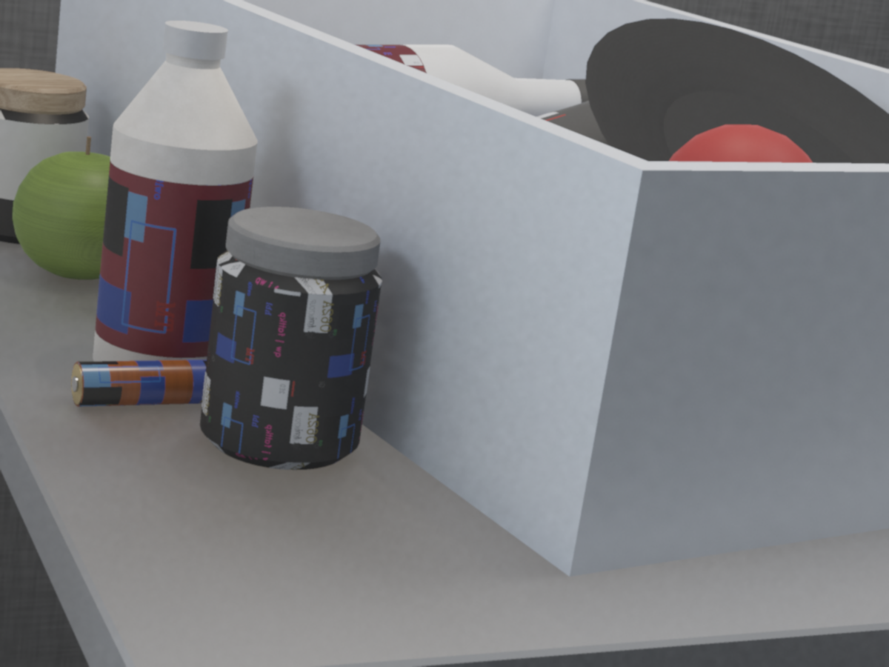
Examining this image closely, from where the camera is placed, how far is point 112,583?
656 millimetres

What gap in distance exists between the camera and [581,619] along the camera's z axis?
2.243 ft

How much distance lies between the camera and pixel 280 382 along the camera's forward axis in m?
0.766

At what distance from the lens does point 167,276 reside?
847 mm

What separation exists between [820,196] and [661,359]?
0.316 feet

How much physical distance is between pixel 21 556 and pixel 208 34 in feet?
2.680

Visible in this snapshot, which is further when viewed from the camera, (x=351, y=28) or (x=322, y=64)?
(x=351, y=28)

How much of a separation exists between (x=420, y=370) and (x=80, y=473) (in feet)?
0.526

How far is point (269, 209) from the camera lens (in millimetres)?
802

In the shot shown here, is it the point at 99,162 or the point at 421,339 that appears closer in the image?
the point at 421,339

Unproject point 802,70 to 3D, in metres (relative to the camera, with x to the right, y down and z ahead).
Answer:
(0.210, -0.155, 1.039)

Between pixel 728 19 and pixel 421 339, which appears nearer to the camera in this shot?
pixel 421 339

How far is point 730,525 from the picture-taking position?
762 mm

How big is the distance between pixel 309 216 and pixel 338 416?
9.2 centimetres

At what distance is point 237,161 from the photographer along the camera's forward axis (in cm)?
84.5

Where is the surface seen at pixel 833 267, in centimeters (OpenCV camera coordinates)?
(16.4, -2.8, 74.4)

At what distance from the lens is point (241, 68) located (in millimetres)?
943
